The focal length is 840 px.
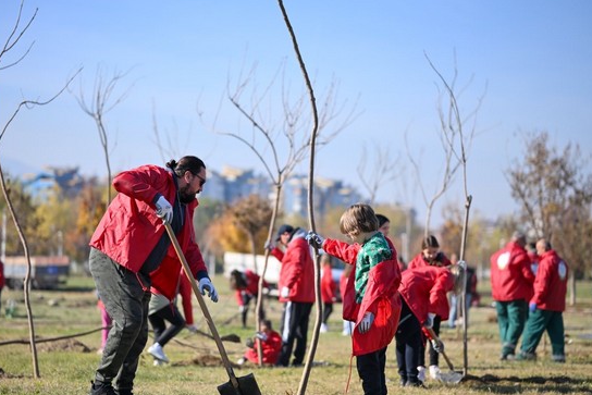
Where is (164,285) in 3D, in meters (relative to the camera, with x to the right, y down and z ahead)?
(-1.21, 0.81, 7.70)

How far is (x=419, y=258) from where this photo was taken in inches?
426

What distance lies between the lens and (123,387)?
699 cm

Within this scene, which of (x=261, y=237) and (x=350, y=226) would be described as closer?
(x=350, y=226)

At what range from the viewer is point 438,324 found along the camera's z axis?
432 inches

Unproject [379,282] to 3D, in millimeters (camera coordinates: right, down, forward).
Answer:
(686, 699, 6924)

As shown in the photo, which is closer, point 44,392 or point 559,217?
point 44,392

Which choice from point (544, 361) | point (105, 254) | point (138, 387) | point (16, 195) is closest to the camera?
point (105, 254)

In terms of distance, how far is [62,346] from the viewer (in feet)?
43.4

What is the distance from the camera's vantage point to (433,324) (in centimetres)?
1079

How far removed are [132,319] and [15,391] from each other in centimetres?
178

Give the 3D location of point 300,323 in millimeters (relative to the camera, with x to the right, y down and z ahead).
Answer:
(73, 1872, 12431)

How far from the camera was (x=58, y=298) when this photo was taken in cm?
3097

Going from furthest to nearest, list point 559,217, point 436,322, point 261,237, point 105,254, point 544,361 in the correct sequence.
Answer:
point 261,237 → point 559,217 → point 544,361 → point 436,322 → point 105,254

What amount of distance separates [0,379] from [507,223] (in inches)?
1540

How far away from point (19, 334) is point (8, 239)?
29.3 meters

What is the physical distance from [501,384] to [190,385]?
372 centimetres

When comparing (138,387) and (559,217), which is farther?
(559,217)

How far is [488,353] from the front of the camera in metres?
15.3

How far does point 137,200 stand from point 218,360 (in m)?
6.21

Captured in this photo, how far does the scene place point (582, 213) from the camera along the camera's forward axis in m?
32.1

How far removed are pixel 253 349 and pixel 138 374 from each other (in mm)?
2689

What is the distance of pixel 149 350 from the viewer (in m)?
11.4
